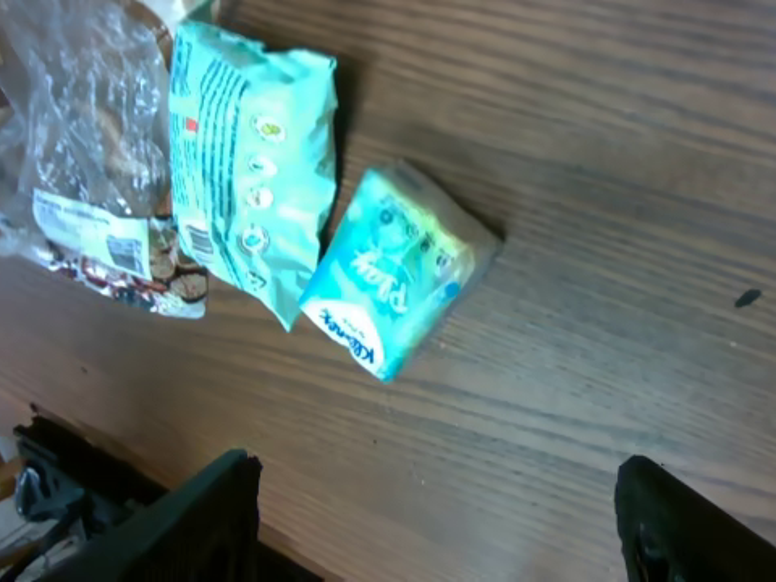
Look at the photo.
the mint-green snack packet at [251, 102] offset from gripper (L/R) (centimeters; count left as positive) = 6.7
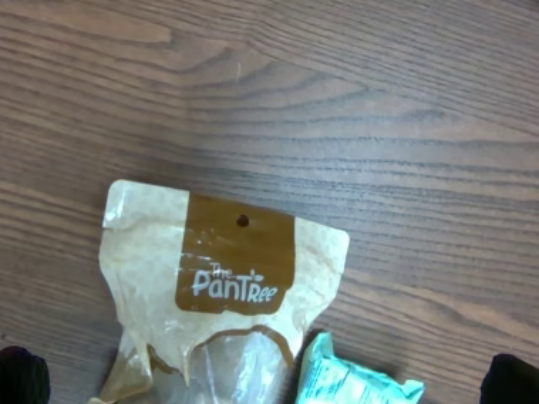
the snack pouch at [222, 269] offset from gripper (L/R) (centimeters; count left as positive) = 2.0
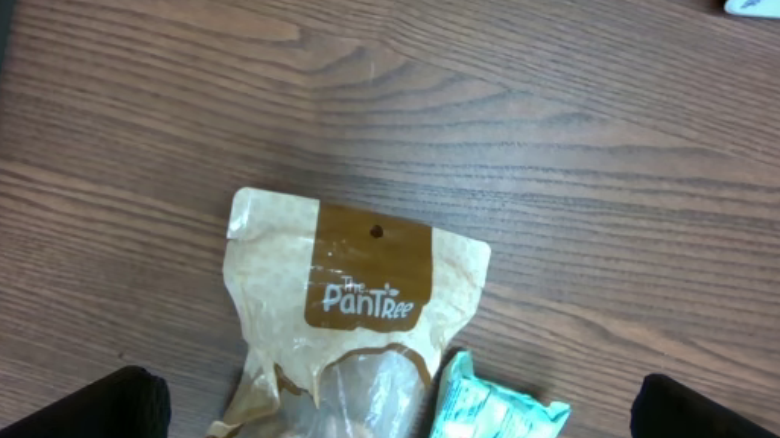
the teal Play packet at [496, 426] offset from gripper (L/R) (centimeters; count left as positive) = -5.7
